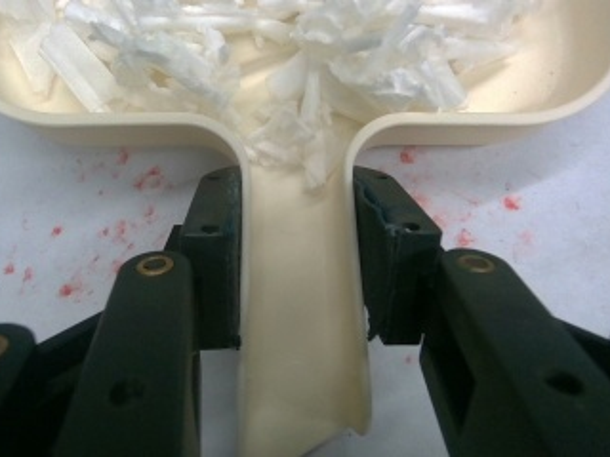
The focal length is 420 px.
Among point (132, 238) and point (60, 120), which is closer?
point (60, 120)

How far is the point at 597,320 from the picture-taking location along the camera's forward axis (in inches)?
4.71

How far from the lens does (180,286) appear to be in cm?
6.4

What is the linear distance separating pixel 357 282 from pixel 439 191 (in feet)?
0.156

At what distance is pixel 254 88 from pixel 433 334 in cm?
7.1

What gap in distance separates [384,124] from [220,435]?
8.6cm

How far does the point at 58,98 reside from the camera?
0.328 ft

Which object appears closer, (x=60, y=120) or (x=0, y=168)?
(x=60, y=120)

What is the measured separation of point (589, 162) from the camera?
12.8 centimetres

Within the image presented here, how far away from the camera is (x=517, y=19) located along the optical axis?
4.44 inches

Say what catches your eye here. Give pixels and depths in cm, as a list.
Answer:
- cream dustpan (304, 259): 10.2 cm

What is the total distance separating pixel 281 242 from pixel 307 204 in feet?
0.037

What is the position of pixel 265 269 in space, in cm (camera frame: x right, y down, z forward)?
(-1.0, 1.0, 10.0)

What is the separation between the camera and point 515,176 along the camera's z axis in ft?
0.411

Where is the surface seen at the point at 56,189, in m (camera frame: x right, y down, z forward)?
(-0.072, -0.011, 0.114)

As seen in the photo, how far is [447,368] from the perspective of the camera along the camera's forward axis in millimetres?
71

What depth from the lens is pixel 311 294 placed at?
10.2cm
